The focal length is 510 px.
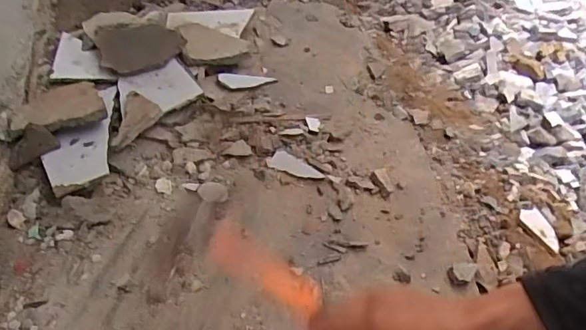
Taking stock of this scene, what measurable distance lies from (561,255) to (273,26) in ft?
2.120

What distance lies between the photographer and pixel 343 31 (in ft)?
3.444

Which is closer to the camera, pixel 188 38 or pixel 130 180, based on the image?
pixel 130 180

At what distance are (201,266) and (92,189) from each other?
0.186 m

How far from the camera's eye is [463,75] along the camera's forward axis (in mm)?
977

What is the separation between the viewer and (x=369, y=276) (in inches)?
25.23

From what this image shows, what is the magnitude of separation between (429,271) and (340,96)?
1.138ft

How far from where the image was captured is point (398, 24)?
1.073 m

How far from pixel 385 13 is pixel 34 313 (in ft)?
2.927

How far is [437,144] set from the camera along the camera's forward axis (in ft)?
2.685

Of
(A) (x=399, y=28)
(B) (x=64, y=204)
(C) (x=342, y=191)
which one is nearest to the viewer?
(B) (x=64, y=204)

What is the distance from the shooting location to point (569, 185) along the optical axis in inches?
31.23

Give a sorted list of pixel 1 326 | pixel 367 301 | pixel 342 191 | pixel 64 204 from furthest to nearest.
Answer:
1. pixel 342 191
2. pixel 64 204
3. pixel 1 326
4. pixel 367 301

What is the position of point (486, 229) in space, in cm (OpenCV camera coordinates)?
(26.8, 8.9, 70.9)

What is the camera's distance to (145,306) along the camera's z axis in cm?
58.9

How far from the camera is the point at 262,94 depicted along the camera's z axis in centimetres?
83.6

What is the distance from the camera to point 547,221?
0.722 metres

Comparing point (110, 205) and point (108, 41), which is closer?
point (110, 205)

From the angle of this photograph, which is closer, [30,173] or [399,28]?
[30,173]

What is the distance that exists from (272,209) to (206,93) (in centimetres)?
22.6

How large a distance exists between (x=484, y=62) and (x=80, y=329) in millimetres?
845

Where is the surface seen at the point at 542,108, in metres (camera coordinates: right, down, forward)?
(0.439, -0.100, 0.900)

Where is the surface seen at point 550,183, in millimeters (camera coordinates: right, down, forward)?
(398, 29, 791)
